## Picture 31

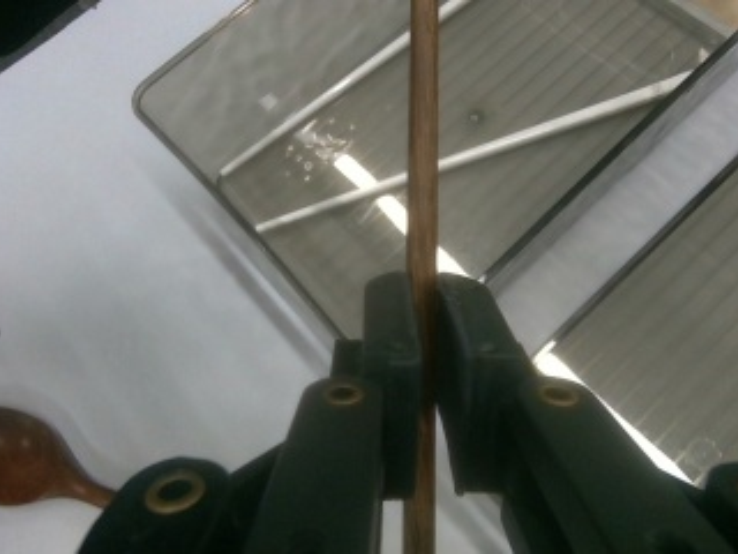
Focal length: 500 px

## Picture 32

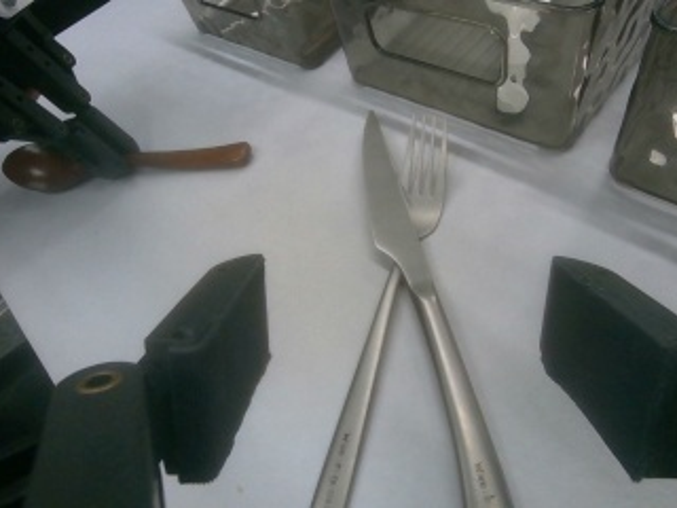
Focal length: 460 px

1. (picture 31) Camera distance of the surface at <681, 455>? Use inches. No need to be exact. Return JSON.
{"answer_in": 8}
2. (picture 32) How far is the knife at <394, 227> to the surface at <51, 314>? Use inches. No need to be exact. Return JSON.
{"answer_in": 8}
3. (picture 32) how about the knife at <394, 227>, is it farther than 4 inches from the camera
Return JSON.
{"answer": true}
